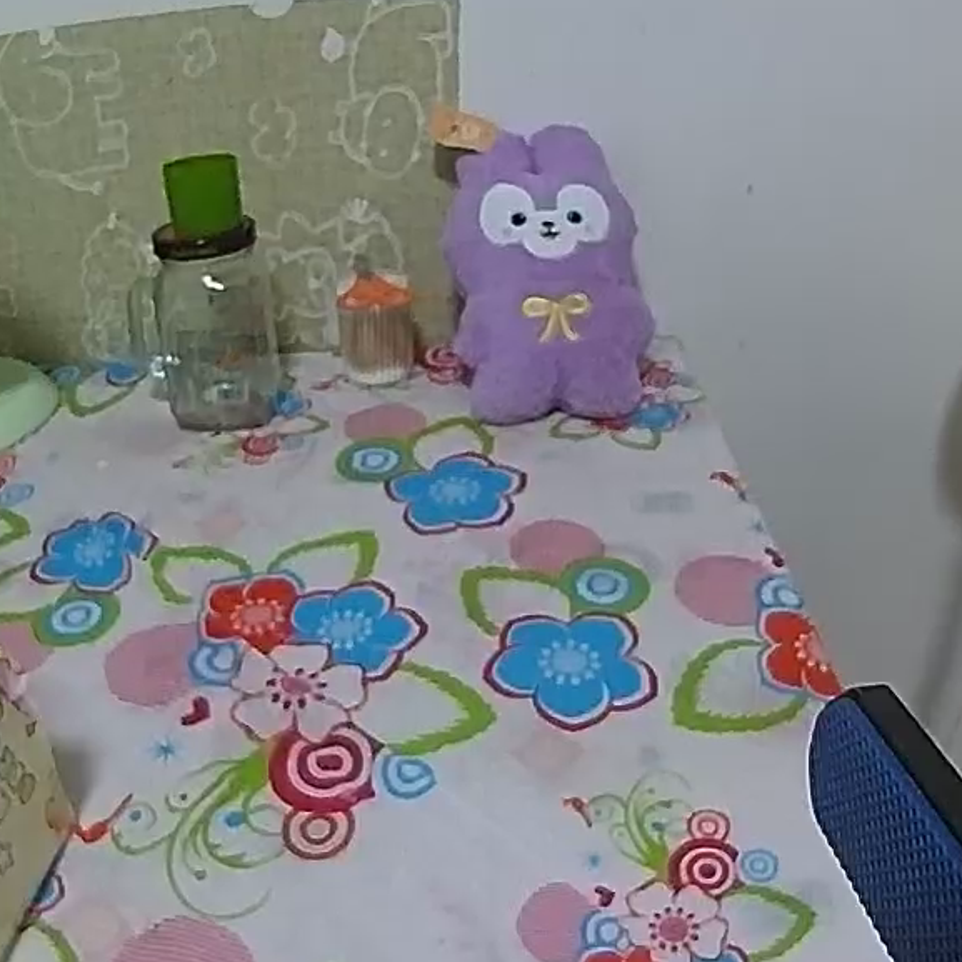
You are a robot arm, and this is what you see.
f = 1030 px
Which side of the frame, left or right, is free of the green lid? Right
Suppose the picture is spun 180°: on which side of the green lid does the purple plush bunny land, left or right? Left
